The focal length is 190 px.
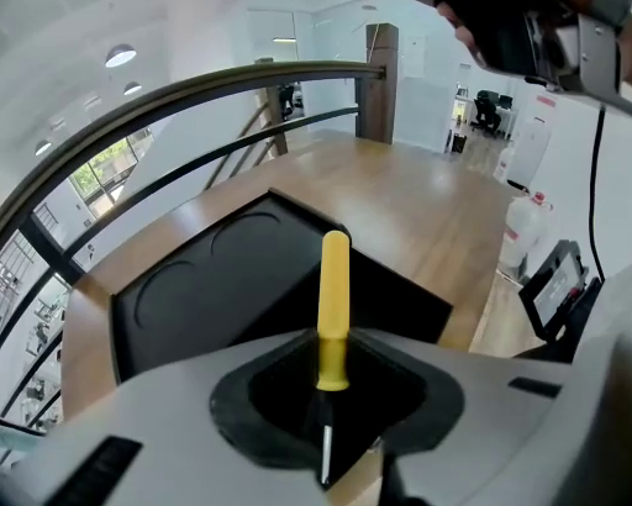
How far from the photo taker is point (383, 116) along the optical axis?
99.1 cm

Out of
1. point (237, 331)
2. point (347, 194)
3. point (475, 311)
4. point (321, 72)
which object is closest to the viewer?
point (237, 331)

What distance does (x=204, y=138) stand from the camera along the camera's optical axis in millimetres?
1637

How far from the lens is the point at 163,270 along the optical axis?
0.180 m

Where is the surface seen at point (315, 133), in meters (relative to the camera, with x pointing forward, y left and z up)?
(3.334, 0.043, 2.419)

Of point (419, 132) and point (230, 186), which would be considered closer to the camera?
point (230, 186)

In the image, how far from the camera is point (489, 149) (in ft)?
7.077

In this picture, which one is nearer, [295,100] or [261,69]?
[261,69]

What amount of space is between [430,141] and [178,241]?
10.764 ft

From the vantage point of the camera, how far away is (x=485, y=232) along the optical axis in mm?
252

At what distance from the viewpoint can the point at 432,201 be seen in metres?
0.319

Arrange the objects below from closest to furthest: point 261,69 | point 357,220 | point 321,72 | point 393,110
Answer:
1. point 357,220
2. point 261,69
3. point 321,72
4. point 393,110

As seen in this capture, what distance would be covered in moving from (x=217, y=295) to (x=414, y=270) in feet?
0.769

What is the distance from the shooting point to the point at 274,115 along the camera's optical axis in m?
1.799

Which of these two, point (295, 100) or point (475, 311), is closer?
point (475, 311)

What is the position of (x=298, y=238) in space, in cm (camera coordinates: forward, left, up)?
(18.6, 1.8, 1.4)

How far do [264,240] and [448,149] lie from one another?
3186 mm

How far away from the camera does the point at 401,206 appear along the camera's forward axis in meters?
0.320

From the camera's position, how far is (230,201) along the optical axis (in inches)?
15.76

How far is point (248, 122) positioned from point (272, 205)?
84.76 inches

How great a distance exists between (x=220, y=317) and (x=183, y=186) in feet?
6.986

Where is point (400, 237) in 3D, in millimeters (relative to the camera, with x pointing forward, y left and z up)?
(274, -133, 23)
